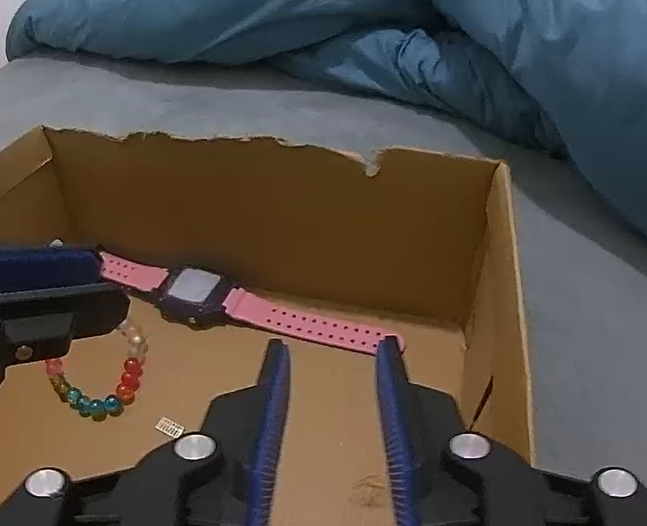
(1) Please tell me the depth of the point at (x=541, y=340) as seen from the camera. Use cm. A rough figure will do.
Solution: 28 centimetres.
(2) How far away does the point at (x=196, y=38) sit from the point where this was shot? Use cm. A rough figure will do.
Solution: 58 centimetres.
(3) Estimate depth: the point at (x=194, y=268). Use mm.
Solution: 308 millimetres.
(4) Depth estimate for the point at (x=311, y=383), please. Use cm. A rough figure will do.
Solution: 26 centimetres.
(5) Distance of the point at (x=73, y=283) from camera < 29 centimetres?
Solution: Yep.
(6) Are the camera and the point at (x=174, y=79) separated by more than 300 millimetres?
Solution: Yep.
